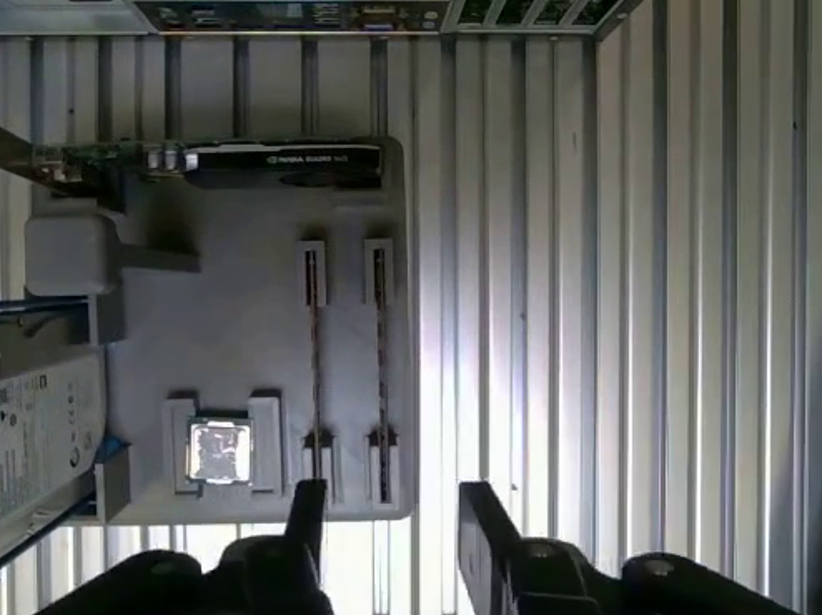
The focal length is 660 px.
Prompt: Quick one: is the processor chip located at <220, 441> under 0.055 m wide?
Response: yes

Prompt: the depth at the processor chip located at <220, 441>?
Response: 36.0 cm

